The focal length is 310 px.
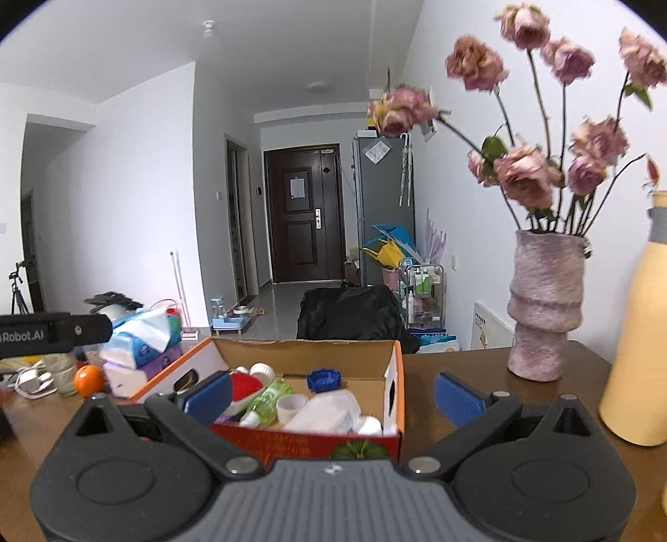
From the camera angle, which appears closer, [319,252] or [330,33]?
[330,33]

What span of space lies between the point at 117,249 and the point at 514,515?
341.6 centimetres

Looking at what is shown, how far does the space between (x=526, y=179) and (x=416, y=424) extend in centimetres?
31.8

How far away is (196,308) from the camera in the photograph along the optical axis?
2702mm

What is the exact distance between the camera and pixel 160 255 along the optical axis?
2568 mm

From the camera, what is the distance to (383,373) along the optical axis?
48.5 centimetres

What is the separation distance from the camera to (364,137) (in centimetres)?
266.2

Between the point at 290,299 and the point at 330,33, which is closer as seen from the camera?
the point at 330,33

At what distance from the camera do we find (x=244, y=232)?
12.894 feet

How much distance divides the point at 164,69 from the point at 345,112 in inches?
103.96

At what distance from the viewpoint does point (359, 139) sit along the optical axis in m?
2.674

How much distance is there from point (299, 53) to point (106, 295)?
120.04 inches

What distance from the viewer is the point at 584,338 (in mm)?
588

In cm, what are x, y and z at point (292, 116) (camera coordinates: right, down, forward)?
(-61.6, -269.8, 394.1)

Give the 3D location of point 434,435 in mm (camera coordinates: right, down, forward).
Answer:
(123, 165, 344)

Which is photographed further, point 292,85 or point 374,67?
point 292,85

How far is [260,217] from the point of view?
14.302ft
